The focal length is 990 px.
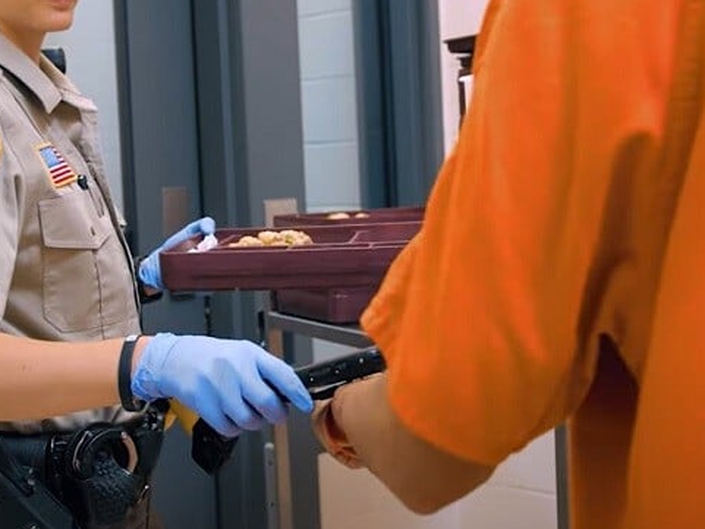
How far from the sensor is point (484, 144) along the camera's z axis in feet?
1.87

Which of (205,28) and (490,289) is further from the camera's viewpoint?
(205,28)

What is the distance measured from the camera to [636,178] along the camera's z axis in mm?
550

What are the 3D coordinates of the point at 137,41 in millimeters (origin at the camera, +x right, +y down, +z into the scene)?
(-453, -468, 2030)

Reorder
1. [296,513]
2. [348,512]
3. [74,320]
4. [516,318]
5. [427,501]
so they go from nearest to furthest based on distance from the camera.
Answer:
[516,318]
[427,501]
[74,320]
[296,513]
[348,512]

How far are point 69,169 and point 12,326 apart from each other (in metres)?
0.20

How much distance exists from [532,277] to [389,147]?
2.10 meters

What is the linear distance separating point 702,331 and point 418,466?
20 cm

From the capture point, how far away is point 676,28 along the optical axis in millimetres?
527

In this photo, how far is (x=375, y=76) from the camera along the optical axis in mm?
2608

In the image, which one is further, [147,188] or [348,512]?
[348,512]

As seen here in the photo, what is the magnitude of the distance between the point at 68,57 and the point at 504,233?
1.59 meters

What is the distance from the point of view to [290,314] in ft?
6.11

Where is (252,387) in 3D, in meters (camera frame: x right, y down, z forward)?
(-0.10, 0.12, 0.96)

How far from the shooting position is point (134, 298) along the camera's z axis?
1267mm

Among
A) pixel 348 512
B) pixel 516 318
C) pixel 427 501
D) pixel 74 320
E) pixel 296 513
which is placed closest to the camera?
pixel 516 318

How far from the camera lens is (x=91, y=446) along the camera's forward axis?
1.14 meters

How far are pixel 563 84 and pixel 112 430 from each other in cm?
79

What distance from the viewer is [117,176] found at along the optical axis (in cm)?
204

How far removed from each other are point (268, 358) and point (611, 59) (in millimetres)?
549

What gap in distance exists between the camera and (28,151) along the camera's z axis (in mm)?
1103

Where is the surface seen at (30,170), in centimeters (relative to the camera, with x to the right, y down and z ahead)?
(-37, -11, 109)
